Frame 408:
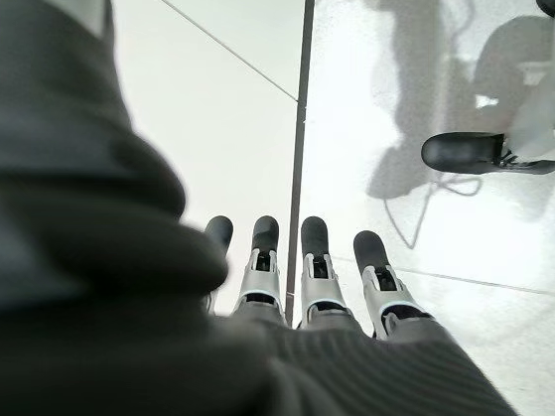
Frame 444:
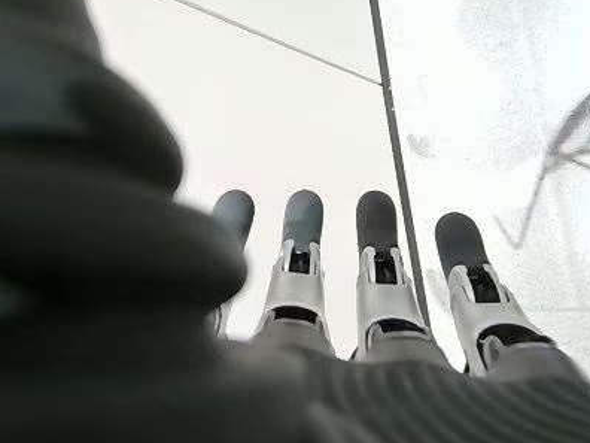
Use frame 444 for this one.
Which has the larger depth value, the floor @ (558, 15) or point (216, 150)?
the floor @ (558, 15)
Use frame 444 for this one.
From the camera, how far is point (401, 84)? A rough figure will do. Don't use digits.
sixty-three centimetres
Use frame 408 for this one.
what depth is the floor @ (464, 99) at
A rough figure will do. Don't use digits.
fifty-four centimetres
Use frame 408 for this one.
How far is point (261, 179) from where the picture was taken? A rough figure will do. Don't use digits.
forty-nine centimetres
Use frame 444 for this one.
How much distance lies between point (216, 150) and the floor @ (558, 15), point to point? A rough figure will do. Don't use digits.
forty-eight centimetres
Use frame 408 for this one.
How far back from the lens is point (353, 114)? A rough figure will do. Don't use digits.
sixty-two centimetres
